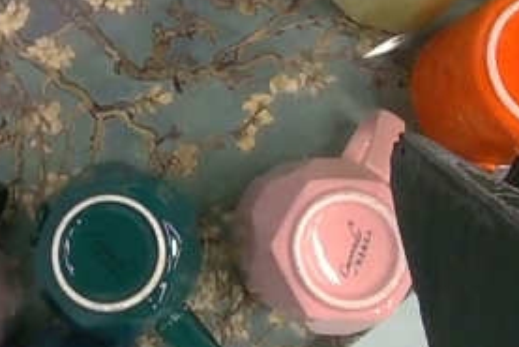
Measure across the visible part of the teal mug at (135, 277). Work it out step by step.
Real size ≈ 6.7 cm
Edges: (113, 337), (169, 186)
Size in pixels = sqrt((169 - 113)^2 + (337 - 186)^2) = 161 px
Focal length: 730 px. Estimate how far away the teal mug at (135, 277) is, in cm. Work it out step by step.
Depth = focal length * real size / size in pixels = 730 * 6.7 / 161 = 30.4 cm
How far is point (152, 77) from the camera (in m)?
0.43
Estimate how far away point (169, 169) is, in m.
0.42
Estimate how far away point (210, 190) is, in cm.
41.5
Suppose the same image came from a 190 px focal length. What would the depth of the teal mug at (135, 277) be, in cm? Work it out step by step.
Depth = focal length * real size / size in pixels = 190 * 6.7 / 161 = 7.9 cm
